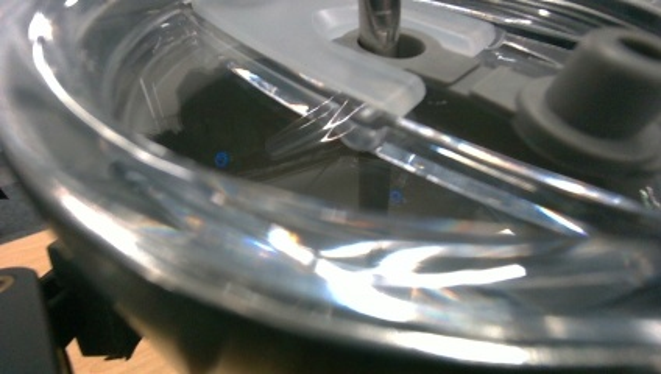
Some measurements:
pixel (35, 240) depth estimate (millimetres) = 407
